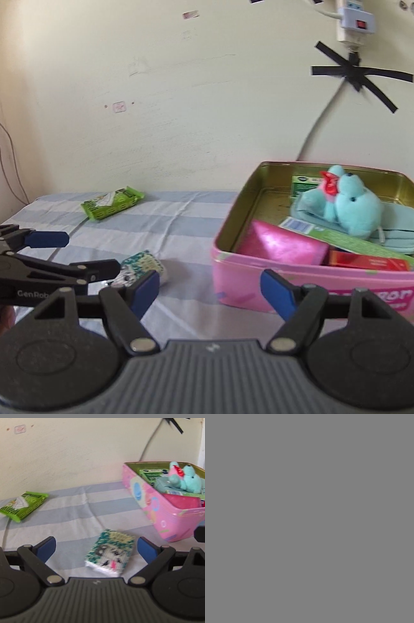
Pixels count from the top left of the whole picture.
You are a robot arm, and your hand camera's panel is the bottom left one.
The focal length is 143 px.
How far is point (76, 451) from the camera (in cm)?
41.0
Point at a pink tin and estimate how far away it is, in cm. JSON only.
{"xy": [171, 520], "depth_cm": 21.4}
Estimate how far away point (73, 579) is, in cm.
6.0
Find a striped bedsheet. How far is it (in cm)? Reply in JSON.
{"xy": [65, 516], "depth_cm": 32.0}
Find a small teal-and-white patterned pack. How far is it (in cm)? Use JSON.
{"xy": [110, 552], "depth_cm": 20.1}
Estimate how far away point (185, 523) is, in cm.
20.9
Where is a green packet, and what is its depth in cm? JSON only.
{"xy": [23, 505], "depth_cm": 32.7}
